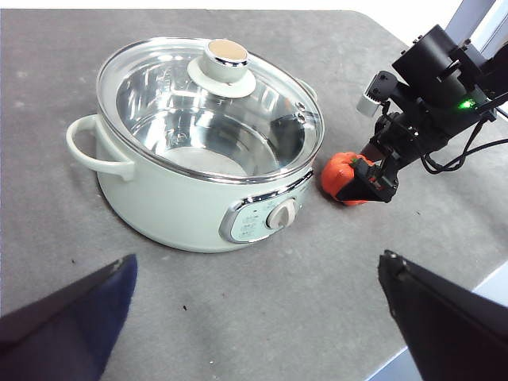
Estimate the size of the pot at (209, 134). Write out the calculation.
Actual size ≈ 23.5 cm
Opposite edges: (97, 88), (302, 200)
Size in pixels = √((302 − 97)² + (200 − 88)²) = 234 px
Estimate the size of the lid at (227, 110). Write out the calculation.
Actual size ≈ 24.3 cm
Opposite edges: (99, 106), (319, 114)
Size in pixels = √((319 − 99)² + (114 − 106)²) = 220 px
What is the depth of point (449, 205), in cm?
60.8
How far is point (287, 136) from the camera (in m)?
0.46
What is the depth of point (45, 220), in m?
0.40
